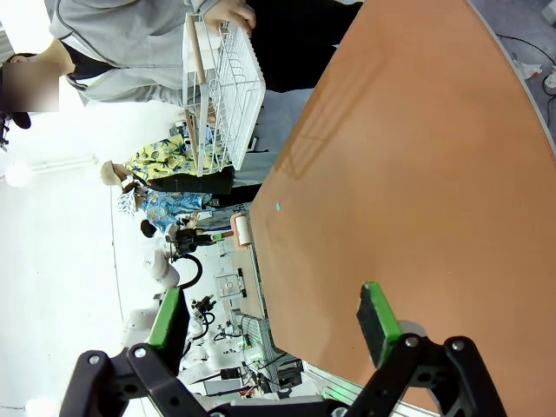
What is the distance between point (57,313) and point (48,148), measured point to point?
a) 388 centimeters
b) 729 centimeters
c) 207 centimeters
c
Please estimate how far point (180,30) lies from point (373,254).
a) 62 centimeters
b) 234 centimeters
c) 121 centimeters
a
Please verify whether the lens is less than 40 centimeters from point (180,30).
a) Yes
b) No
b
So how far away from us is point (195,181) in this picture?
a) 205 centimeters
b) 46 centimeters
c) 97 centimeters
a
Kindly provide the distance between point (337,150) and point (401,249).
a) 23 centimeters
b) 11 centimeters
c) 5 centimeters
a
Estimate depth: point (373,254).
a) 49 centimeters
b) 82 centimeters
c) 30 centimeters
a
Which is nearer to us in this shot, point (48,148) or point (401,249)?
a) point (401,249)
b) point (48,148)
a
distance camera point (337,150)
a) 57 centimeters
b) 31 centimeters
a
